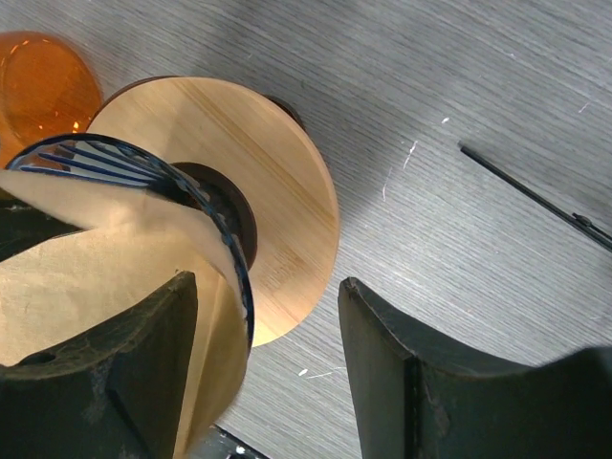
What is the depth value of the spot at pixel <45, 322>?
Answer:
120 millimeters
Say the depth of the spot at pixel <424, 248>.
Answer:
253 millimeters
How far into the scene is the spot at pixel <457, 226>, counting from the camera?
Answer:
245 millimeters
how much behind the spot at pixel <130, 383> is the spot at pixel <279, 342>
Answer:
221 millimeters
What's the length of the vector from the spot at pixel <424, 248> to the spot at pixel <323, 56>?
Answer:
124 millimeters
